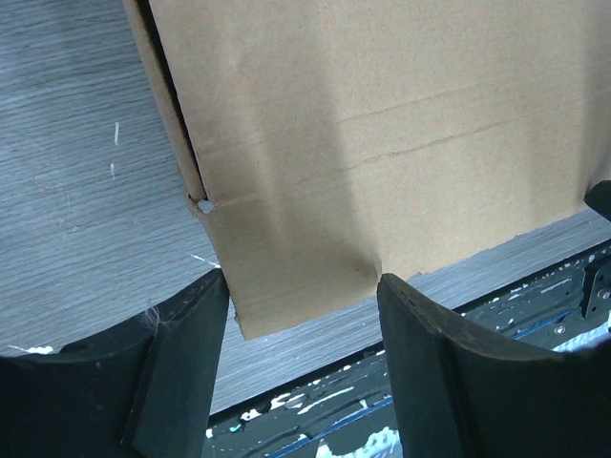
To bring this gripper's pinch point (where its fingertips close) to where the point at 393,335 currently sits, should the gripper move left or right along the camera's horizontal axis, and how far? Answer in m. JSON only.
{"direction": "right", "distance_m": 0.031}

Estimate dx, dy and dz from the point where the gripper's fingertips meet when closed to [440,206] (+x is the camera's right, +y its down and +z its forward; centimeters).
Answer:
(5.8, -2.7, 0.4)

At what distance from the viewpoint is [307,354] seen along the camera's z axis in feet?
0.904

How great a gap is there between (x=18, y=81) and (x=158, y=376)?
0.486 ft

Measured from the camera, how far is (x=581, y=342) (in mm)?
416

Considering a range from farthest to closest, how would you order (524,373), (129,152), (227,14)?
(129,152) > (227,14) > (524,373)

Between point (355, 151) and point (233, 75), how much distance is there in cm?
4.9

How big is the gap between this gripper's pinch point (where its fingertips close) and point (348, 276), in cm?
1.9

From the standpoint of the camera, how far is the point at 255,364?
26.2cm

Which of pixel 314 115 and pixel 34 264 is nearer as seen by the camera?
pixel 314 115

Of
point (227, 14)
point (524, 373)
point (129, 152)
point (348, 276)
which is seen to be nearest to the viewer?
point (524, 373)

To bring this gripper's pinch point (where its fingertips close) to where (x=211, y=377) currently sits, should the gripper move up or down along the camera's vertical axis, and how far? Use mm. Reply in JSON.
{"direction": "down", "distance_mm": 32}

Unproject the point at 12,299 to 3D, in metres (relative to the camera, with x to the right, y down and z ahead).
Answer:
(-0.148, 0.035, 0.187)

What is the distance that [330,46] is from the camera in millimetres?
121

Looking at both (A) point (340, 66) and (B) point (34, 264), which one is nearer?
(A) point (340, 66)

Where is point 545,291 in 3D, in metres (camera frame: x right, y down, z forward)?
(0.230, 0.058, 0.356)

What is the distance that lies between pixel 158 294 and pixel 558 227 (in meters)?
0.327

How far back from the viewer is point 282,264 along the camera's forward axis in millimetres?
139

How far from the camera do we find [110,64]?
163 mm

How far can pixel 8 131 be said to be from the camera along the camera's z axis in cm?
15.9

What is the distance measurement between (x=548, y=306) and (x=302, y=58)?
1.215ft

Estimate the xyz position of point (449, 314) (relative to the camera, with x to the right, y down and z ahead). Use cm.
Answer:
(3.8, 2.2, 9.8)

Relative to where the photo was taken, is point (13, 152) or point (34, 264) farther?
point (34, 264)

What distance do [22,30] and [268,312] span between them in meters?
0.149

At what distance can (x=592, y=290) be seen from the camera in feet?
1.225

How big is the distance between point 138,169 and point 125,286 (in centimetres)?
6.7

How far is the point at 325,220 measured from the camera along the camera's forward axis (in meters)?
0.139
